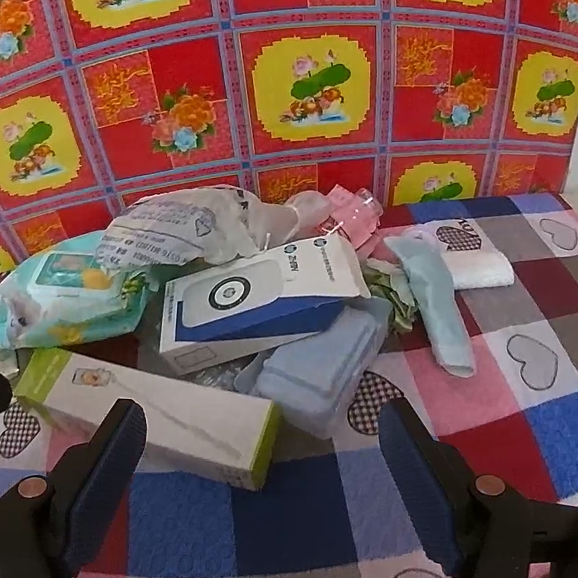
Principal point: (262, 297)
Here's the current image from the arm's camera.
What is the position of the teal cloth strip expressed in the camera frame? Axes: x forward, y right, z down. Answer in millimetres.
[283, 126, 4]
Taking the camera as the origin, where is the pink wrapper? Express it as x, y, z in millimetres along x forward, y right, z down.
[349, 75, -70]
In the camera's frame, with x forward, y right, z down, what is the (x, y, z) position of the folded white tissue in millimetres?
[339, 201, -26]
